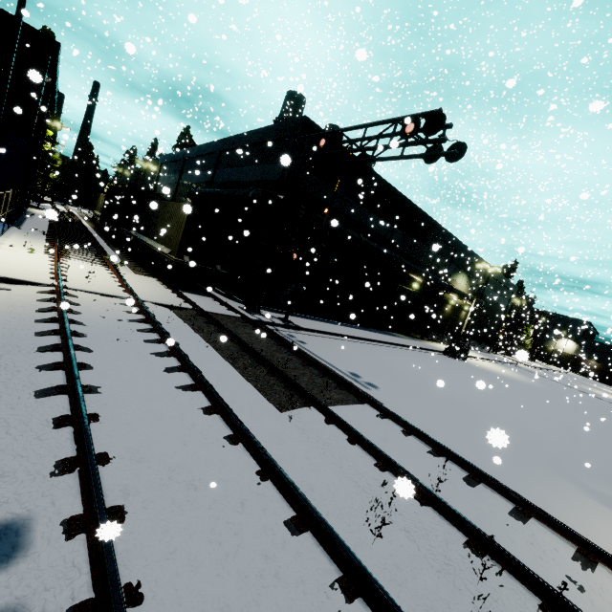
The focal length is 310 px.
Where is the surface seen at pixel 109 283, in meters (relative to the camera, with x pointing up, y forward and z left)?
(0.86, 11.72, 7.53)

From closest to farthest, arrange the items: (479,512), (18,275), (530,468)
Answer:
(479,512) → (530,468) → (18,275)

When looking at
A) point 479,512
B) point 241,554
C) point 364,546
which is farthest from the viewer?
point 479,512

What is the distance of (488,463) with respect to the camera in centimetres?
762

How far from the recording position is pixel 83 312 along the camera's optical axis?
803 cm

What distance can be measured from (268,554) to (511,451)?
879cm

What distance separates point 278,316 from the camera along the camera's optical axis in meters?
17.2

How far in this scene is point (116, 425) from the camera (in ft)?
13.9

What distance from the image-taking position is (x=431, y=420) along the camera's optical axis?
9.37 m

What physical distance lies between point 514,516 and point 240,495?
16.2ft

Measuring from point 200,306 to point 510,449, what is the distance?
12029 mm

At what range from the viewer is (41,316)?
701 cm

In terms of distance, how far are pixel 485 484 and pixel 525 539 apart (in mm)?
1237

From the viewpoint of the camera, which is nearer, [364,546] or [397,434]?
[364,546]

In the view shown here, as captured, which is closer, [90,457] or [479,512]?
[90,457]

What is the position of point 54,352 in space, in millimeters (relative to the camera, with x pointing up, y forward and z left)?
(-859, 5668, 4667)

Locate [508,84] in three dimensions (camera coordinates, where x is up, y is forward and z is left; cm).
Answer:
(393, 543, -359)

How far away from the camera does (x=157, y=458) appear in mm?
3910

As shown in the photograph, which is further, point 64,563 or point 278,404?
point 278,404

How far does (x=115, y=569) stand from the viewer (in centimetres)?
237

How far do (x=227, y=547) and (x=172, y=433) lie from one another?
194cm

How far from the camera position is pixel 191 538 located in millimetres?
3047

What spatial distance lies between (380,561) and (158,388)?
4375 millimetres
